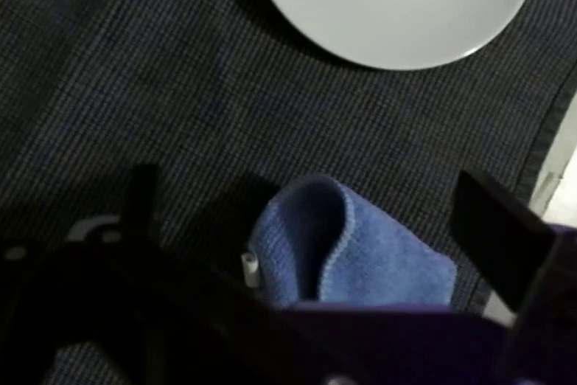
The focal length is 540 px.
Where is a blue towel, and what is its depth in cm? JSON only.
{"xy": [340, 254], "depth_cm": 20.3}
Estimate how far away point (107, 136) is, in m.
0.24
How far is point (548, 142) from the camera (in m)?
0.26
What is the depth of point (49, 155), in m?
0.23
